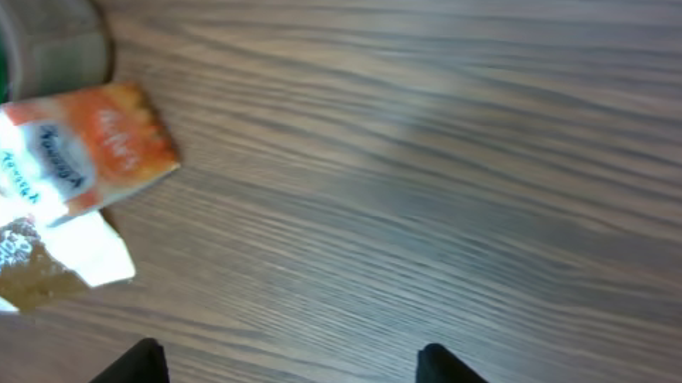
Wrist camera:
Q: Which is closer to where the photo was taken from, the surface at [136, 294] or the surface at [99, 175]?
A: the surface at [99, 175]
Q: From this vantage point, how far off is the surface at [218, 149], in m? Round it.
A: 0.23 m
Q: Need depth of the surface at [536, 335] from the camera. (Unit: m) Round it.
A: 0.21 m
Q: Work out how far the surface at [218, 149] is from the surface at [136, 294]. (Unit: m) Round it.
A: 0.13 m
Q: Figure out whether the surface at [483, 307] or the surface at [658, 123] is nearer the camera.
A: the surface at [658, 123]
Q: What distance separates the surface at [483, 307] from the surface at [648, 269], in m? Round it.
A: 0.07 m
